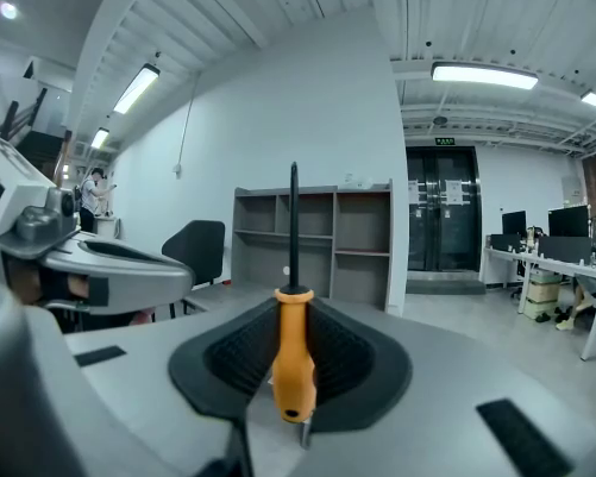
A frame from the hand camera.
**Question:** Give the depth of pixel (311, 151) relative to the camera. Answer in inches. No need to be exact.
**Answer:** 38 in, roughly.

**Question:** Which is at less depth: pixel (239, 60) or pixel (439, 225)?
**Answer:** That's pixel (239, 60).

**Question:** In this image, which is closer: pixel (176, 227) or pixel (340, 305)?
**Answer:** Pixel (340, 305) is closest.

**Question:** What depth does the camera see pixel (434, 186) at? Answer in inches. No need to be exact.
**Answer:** Looks like 110 in.

